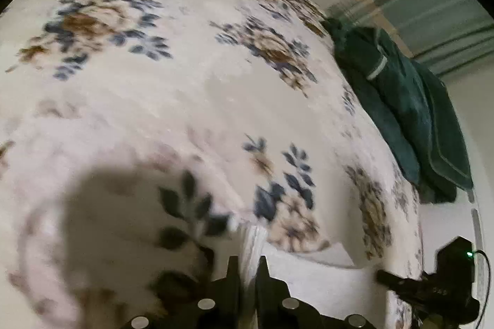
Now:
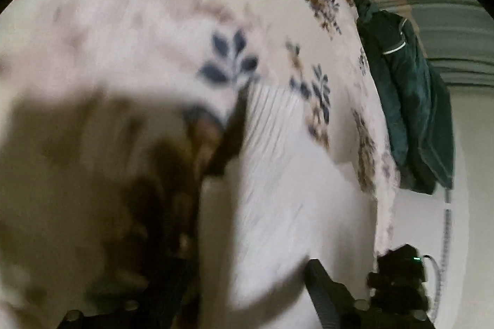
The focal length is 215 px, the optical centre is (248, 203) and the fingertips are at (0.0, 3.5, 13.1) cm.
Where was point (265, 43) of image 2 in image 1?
[220, 162]
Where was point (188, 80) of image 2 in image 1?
[149, 252]
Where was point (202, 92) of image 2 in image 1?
[164, 260]
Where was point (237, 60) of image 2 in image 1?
[190, 208]
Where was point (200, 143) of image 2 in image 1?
[172, 303]
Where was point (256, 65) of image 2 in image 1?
[211, 203]
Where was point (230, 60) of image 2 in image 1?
[183, 212]
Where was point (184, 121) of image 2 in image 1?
[156, 292]
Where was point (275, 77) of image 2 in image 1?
[237, 200]
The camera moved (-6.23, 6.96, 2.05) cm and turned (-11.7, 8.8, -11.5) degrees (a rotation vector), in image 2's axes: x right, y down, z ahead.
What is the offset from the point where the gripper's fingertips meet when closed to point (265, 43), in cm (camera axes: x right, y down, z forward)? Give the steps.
Match in image 1: (220, 162)
Lens distortion: too large to triangulate
Depth ≈ 16.7 cm
Right of the camera ≈ 1.7 cm
Down from the camera ≈ -15.7 cm
From the fingertips = (right, down, depth) − fingertips = (1.7, -15.7, 16.7) − (0.0, 3.5, 13.1) = (1.7, -19.2, 3.6) cm
Between the fingers? no
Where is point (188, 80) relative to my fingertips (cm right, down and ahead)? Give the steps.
Match in image 1: (149, 252)
Lens distortion: too large to triangulate
Depth ≈ 11.5 cm
Right of the camera ≈ -3.8 cm
Down from the camera ≈ -7.7 cm
From the fingertips = (right, down, depth) − fingertips = (-3.8, -7.7, 11.5) − (0.0, 3.5, 13.1) = (-3.8, -11.2, -1.6) cm
Between the fingers? no
